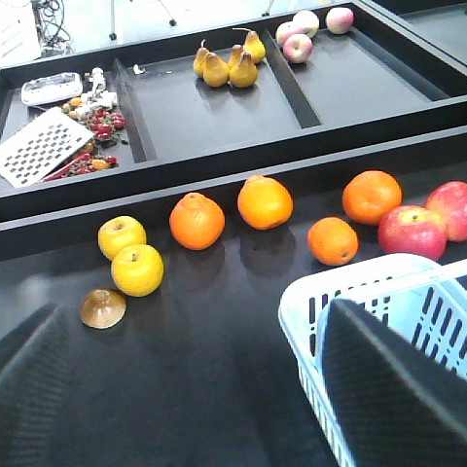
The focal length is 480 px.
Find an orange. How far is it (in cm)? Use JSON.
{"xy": [264, 201], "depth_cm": 79.1}
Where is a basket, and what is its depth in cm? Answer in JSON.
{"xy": [456, 331], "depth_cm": 53.4}
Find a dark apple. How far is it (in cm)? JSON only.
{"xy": [409, 229], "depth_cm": 69.3}
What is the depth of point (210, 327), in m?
0.697
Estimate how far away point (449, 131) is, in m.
0.888
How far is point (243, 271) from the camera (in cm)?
77.4
